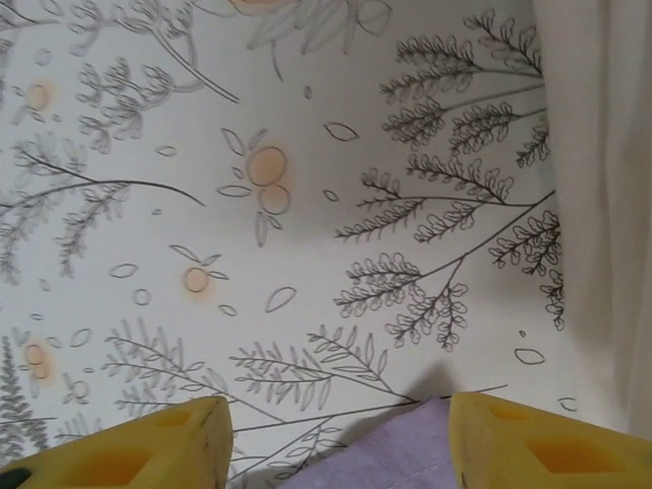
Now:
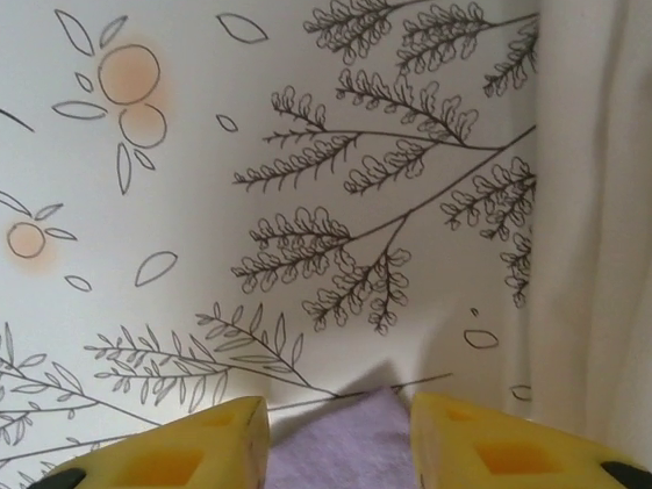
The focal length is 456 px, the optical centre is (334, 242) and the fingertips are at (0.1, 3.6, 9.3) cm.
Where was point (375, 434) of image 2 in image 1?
[435, 433]
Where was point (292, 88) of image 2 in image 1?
[375, 169]
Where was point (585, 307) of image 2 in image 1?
[605, 326]
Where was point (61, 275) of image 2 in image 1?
[216, 304]
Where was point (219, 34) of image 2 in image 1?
[325, 136]
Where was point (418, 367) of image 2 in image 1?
[480, 379]
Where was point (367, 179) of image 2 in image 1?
[432, 231]
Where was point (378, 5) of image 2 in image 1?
[434, 109]
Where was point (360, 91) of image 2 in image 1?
[424, 168]
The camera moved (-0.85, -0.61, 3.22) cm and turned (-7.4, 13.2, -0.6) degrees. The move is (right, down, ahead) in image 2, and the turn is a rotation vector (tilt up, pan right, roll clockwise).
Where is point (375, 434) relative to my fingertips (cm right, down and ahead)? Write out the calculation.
Match in image 1: (435, 433)
Lens distortion: small
Without the rotation = (435, 433) rotated by (7.4, -13.2, 0.6) degrees = (325, 364)
Shift in y = 364 − 434 = -70 px
Pixels from centre = 364 − 242 = 122 px
Depth = (focal length × move down − pixels from centre × move ahead) ÷ shift = (456 × (-0.61) − 122 × 3.22) ÷ (-70) = (-278.16 − 392.84) ÷ (-70) = -671 ÷ (-70) = 9.6 cm
Right of the camera = (x − centre x) × depth ÷ focal length = (375 − 334) × 9.6 ÷ 456 = 0.9 cm
Down from the camera = (y − centre y) × depth ÷ focal length = (434 − 242) × 9.6 ÷ 456 = 4.0 cm
From the fingertips = (right, down, depth) − fingertips = (0.9, 4.0, 9.6) − (0.1, 3.6, 9.3) = (0.8, 0.4, 0.3) cm
Would closing now pinch that exact spot? yes
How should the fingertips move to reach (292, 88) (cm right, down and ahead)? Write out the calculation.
Match in image 1: (375, 169)
Lens distortion: small
Without the rotation = (375, 169) rotated by (7.4, -13.2, 0.6) degrees = (270, 106)
Shift in x = 270 − 292 = -22 px
Pixels from centre = 270 − 334 = -64 px
Depth = (focal length × move right − pixels from centre × move ahead) ÷ shift = (456 × (-0.85) − (-64) × 3.22) ÷ (-22) = (-387.6 − (-206.08)) ÷ (-22) = -181.52 ÷ (-22) = 8.3 cm
Right of the camera = (x − centre x) × depth ÷ focal length = (292 − 334) × 8.3 ÷ 456 = -0.8 cm
Down from the camera = (y − centre y) × depth ÷ focal length = (88 − 242) × 8.3 ÷ 456 = -2.8 cm
From the fingertips = (right, down, depth) − fingertips = (-0.8, -2.8, 8.3) − (0.1, 3.6, 9.3) = (-0.9, -6.4, -1.0) cm
Would closing now pinch that exact spot? no
